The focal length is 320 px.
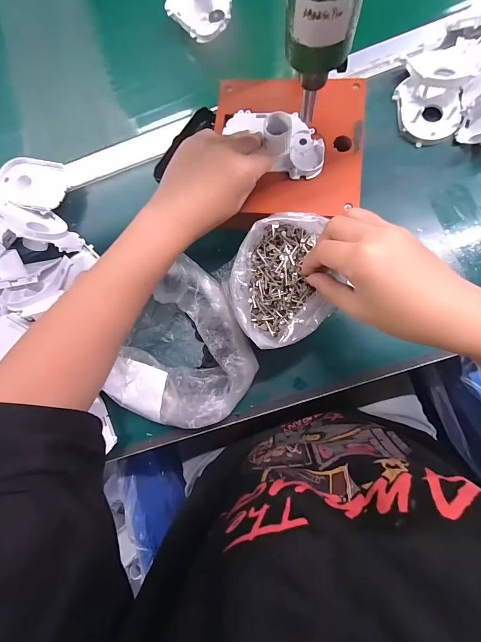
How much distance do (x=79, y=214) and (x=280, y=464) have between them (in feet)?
1.281

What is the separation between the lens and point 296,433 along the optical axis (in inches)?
15.93

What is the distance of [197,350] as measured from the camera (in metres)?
0.367

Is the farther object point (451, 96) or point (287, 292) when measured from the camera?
point (451, 96)

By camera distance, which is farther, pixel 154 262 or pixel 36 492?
pixel 154 262

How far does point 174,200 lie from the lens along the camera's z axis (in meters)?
0.245

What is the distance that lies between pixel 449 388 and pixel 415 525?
38.1 cm

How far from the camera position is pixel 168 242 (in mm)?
241

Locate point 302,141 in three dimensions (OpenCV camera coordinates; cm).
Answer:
(6.2, -17.9, 31.3)

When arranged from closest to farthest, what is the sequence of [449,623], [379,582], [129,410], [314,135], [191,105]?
[449,623] → [379,582] → [314,135] → [129,410] → [191,105]

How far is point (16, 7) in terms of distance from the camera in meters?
0.437

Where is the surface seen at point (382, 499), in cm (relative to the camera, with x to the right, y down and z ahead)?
(9.8, 12.3, 22.5)

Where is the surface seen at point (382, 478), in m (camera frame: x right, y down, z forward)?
(0.104, 0.116, 0.239)

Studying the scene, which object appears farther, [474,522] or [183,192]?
[183,192]

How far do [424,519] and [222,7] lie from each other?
57.1 cm

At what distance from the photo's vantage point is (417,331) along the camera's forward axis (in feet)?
0.690

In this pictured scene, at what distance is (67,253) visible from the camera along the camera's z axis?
378mm

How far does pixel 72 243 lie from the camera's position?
0.384 meters

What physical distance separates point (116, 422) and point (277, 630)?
259mm

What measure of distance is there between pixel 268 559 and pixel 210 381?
6.89 inches

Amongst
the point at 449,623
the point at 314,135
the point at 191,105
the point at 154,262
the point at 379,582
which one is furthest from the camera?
the point at 191,105

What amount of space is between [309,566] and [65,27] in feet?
2.214

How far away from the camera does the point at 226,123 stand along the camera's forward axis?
32.1 cm
